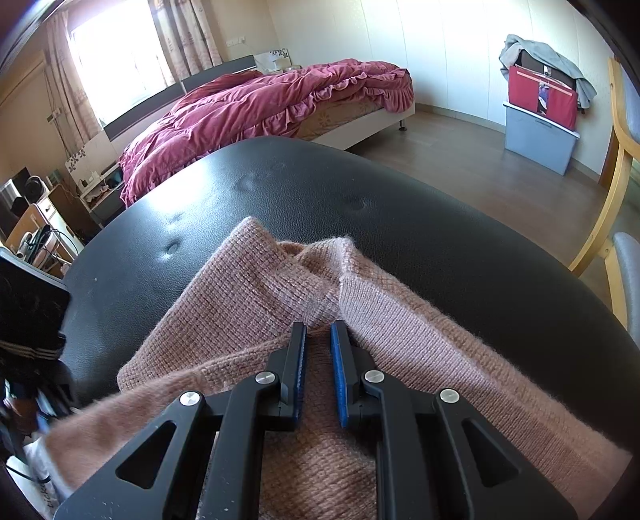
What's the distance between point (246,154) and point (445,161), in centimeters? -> About 121 cm.
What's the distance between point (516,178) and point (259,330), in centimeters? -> About 148 cm.
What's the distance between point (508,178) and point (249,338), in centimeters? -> About 145 cm.
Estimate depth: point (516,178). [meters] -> About 0.94 m.
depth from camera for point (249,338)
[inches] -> About 4 in.
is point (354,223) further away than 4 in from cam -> Yep.
